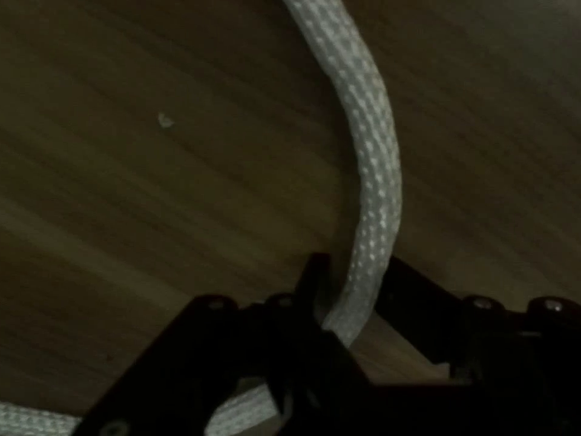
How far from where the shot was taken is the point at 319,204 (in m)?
0.161

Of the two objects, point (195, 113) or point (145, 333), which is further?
point (145, 333)

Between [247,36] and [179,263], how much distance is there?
0.287 ft

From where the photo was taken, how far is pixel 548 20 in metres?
0.135

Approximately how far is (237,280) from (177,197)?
0.134 feet

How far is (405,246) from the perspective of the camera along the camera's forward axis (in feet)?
0.553

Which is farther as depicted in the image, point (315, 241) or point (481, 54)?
point (315, 241)

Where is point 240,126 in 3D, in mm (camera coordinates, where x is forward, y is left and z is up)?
(149, 17, 31)

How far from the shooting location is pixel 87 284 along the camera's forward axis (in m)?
0.177

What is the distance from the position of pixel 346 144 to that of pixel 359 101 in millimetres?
19

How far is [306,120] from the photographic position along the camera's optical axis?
0.148 meters

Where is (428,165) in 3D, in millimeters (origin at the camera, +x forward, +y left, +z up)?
(155, -47, 18)

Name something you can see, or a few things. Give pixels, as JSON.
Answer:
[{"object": "rope", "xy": [380, 181]}]

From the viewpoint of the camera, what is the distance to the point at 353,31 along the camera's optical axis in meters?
0.132

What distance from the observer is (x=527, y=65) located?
141 mm

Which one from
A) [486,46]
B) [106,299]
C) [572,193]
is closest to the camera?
[486,46]

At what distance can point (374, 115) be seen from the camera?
0.452ft

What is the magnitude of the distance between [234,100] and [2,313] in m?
0.136
